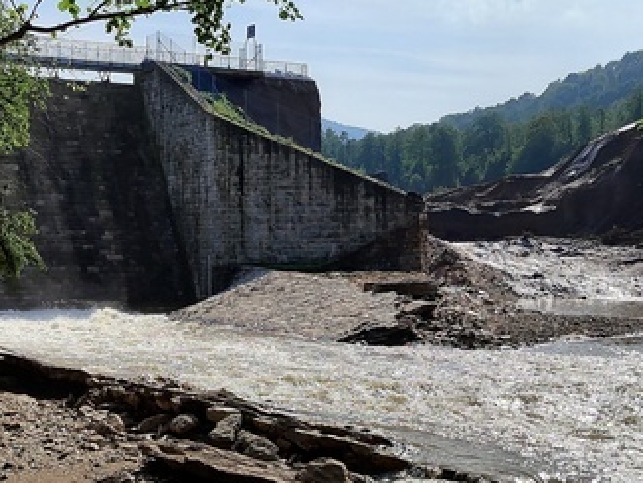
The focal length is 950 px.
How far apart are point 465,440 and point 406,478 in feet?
7.54

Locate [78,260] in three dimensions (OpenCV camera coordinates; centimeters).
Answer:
(-835, 68, 3335)

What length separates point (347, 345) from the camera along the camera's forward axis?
22.1 metres

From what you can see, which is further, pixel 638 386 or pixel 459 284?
pixel 459 284

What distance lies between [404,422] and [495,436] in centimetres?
150

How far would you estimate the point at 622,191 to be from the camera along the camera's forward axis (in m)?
64.7

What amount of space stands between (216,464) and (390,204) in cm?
2306

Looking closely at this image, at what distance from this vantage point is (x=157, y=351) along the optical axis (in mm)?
21245

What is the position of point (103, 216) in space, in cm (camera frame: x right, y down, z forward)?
(-787, -86, 3519)

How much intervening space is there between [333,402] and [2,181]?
73.4 feet

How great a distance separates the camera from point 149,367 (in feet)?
61.2

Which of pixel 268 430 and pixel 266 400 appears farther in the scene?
pixel 266 400

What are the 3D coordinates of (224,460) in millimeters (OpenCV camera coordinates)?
(-1003, 2283, 9852)

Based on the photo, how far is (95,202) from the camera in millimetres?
35615

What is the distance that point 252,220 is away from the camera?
107ft

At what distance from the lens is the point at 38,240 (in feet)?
110

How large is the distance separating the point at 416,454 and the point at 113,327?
16904 millimetres

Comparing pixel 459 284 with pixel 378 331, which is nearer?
pixel 378 331

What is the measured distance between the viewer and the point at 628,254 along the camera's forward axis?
5305 centimetres

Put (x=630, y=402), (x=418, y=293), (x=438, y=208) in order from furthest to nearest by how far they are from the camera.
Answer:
(x=438, y=208)
(x=418, y=293)
(x=630, y=402)

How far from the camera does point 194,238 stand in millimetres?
34726

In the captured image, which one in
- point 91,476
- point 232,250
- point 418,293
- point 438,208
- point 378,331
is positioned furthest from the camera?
point 438,208

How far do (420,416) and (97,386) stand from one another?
4.66 metres
